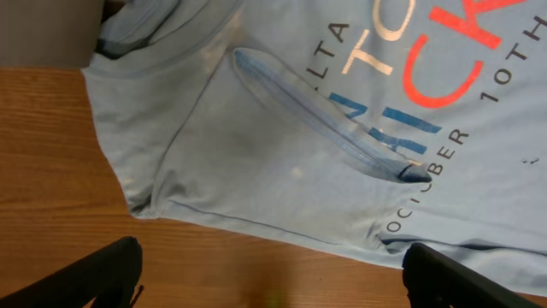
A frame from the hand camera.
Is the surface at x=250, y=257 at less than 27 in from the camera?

yes

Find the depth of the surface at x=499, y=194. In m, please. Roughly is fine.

0.26 m

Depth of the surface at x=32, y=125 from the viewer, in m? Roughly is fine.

0.22 m

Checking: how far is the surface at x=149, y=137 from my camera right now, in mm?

229 mm

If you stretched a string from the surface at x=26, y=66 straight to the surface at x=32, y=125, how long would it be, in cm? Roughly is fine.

10 cm

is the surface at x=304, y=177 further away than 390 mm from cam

no

